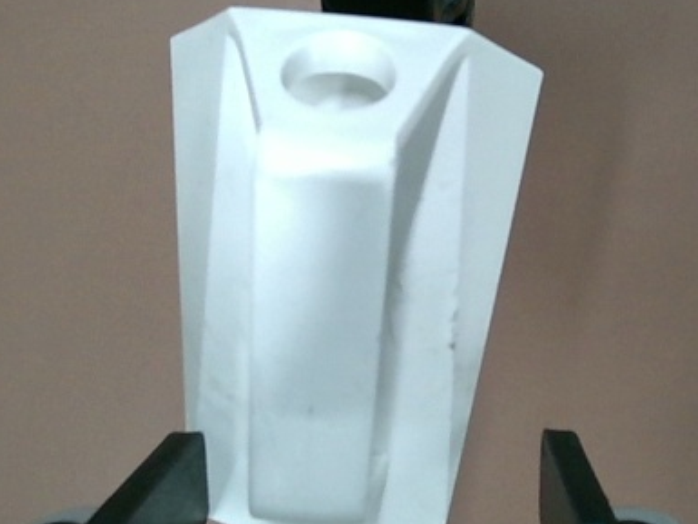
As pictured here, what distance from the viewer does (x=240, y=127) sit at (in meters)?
0.146

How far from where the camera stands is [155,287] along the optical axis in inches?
20.81

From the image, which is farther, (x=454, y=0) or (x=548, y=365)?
(x=548, y=365)

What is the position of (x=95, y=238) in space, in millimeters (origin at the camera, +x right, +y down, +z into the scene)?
(-184, -18, 531)

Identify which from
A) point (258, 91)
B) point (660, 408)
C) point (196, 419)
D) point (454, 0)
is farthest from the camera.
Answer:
point (660, 408)

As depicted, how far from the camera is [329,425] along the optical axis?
0.493 feet

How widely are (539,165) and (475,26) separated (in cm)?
11.8

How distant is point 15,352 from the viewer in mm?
532

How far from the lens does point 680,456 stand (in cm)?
50.8

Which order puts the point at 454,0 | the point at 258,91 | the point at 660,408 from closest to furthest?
the point at 258,91 < the point at 454,0 < the point at 660,408

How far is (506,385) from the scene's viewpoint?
0.515 metres

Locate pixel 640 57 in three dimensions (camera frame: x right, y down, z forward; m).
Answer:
(0.225, -0.158, 0.514)

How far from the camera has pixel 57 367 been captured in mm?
531

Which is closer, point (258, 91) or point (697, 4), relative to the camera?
point (258, 91)

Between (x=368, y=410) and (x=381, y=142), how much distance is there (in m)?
0.056

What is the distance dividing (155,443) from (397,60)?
444 millimetres

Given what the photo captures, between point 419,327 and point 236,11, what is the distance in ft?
0.256

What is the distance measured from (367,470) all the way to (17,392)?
45.1 centimetres

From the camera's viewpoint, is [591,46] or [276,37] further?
[591,46]

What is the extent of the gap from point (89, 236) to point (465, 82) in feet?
1.442

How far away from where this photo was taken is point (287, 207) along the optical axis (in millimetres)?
135

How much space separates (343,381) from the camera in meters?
0.147

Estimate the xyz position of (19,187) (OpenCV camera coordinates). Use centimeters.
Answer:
(-24.0, -5.5, 53.4)
